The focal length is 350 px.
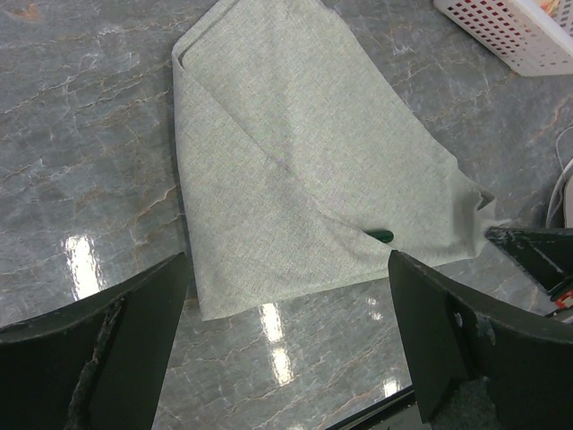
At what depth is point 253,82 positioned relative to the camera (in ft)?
1.114

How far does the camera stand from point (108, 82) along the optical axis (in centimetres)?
29.3

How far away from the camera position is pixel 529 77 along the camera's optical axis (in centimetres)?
51.4

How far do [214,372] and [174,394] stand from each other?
3.9 cm

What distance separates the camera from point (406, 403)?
426 mm

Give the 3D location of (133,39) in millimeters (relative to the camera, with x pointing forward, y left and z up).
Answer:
(300, 136, 153)

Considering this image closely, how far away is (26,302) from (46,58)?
0.632ft

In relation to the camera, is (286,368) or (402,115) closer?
(286,368)

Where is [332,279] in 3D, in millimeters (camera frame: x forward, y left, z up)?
(353, -41, -64)

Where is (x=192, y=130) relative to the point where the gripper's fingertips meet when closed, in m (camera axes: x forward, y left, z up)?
(0.153, 0.083, 0.093)

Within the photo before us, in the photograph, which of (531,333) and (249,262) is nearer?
(531,333)

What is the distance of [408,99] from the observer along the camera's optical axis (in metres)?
0.422

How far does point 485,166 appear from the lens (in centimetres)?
47.7

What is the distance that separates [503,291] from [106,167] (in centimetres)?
52.0

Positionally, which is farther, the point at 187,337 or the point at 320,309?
the point at 320,309

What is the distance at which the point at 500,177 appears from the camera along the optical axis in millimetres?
488

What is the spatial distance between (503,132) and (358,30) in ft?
0.857

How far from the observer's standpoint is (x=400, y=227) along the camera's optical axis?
1.367 feet

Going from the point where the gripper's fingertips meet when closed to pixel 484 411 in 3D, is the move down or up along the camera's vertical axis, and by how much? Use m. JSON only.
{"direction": "down", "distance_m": 0.025}

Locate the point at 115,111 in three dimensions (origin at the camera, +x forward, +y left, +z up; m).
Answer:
(0.295, 0.150, 0.089)

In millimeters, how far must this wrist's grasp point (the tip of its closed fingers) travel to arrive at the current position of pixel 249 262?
176

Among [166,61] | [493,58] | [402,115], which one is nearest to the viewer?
[166,61]

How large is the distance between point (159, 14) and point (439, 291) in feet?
1.085

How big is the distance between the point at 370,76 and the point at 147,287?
36.5cm

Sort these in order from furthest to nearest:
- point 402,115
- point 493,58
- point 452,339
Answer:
point 493,58 → point 402,115 → point 452,339

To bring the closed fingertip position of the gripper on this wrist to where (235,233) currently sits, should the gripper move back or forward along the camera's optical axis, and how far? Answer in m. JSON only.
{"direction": "forward", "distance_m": 0.167}

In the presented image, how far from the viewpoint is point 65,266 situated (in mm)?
282
